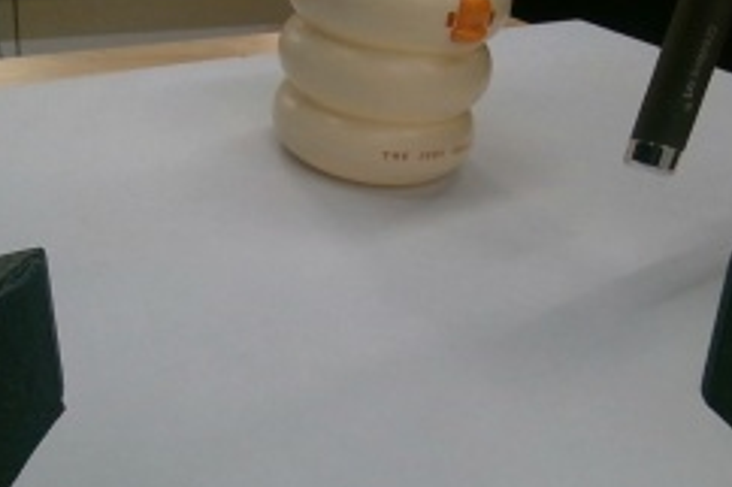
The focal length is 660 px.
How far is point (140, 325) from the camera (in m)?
0.214
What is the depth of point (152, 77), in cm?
39.3
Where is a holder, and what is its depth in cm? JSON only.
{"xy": [391, 58], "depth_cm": 27.7}
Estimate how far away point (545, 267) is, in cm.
27.0
